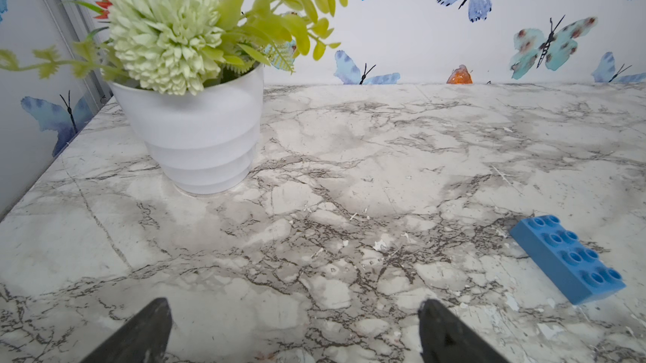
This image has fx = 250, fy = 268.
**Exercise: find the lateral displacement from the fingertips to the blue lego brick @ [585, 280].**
218 millimeters to the right

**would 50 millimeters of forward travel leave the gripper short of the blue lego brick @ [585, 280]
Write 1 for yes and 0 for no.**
1

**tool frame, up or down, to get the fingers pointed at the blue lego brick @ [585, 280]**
down

